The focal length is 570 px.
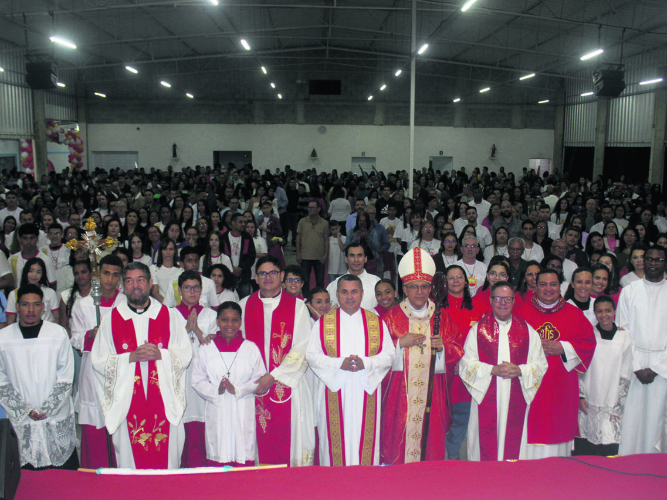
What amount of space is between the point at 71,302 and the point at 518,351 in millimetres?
3344

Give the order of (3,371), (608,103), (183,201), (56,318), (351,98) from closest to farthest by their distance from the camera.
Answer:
(3,371) < (56,318) < (183,201) < (608,103) < (351,98)

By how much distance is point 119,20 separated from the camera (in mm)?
15636

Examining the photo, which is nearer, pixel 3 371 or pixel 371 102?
pixel 3 371

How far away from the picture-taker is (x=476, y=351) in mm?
3753

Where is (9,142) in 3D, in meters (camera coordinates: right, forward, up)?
(-11.78, 20.54, 3.91)

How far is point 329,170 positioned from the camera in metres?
25.0

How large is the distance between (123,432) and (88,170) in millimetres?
23039

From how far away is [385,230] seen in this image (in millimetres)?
8116

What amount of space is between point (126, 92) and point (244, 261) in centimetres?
2024

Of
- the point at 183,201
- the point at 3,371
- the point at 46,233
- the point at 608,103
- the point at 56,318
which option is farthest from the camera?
the point at 608,103

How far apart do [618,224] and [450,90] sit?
57.8 ft

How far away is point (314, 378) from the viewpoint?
4.08m

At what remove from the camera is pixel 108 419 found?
357 cm

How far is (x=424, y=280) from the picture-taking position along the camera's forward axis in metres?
3.89

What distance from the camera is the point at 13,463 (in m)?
2.37

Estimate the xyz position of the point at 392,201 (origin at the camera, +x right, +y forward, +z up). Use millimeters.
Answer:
(977, 9454, 801)

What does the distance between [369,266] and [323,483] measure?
5165mm

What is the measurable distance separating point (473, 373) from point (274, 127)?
2215 centimetres

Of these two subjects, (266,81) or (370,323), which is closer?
(370,323)

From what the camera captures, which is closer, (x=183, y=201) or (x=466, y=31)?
(x=183, y=201)

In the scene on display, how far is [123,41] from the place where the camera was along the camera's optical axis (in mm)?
15419

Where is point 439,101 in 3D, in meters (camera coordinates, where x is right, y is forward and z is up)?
(4.63, 24.93, 6.51)
